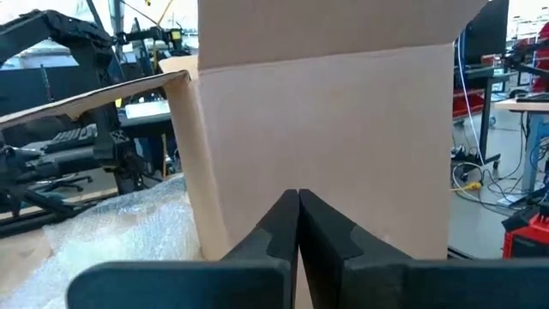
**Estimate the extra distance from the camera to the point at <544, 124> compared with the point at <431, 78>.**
Something like 1.73 m.

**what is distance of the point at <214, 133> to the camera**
Approximately 0.19 m.

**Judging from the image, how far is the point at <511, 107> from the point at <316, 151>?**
That's roughly 2.17 m.

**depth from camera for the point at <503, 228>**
Maybe 1.81 m.

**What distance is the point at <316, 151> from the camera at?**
0.22 m from the camera.

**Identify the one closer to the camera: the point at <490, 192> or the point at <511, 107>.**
The point at <511, 107>, by the look of it.

